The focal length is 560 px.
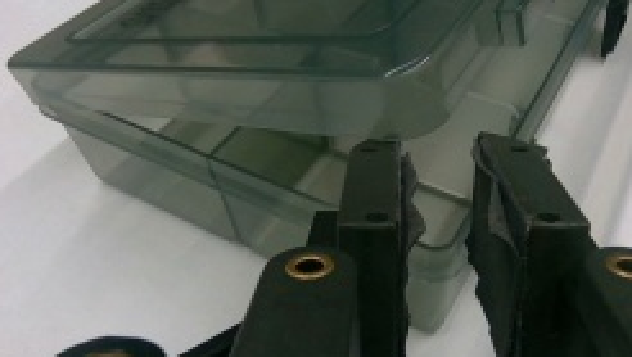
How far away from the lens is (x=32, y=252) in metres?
0.18

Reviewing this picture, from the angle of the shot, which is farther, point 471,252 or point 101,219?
point 101,219

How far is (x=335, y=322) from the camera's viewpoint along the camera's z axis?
0.07m

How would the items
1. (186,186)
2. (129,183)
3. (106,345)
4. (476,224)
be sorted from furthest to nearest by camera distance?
(129,183) > (186,186) > (476,224) > (106,345)

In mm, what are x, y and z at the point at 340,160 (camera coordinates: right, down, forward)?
(9, -6, 188)

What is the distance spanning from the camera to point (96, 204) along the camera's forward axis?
0.624 ft

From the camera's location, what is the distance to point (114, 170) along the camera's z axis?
18.2 centimetres

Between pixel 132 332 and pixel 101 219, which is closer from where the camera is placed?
pixel 132 332

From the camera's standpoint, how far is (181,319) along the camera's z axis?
156mm

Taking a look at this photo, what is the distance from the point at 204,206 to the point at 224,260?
17mm

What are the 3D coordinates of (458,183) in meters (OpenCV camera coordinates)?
(0.045, 0.002, 0.170)

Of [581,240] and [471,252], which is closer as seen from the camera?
[581,240]

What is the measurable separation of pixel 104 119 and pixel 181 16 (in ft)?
0.21

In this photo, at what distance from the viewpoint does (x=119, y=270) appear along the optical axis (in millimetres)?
170

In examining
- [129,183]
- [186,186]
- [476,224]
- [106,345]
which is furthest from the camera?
[129,183]

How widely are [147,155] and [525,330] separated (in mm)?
102

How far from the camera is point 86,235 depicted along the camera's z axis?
0.18 metres

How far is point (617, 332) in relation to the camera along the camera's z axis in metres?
0.06

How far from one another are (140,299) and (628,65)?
197 millimetres

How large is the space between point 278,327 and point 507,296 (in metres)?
0.04

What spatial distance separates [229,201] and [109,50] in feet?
0.23

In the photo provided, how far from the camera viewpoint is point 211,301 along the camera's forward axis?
159 mm

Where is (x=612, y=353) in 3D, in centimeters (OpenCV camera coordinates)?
(3.6, 2.1, 6.2)
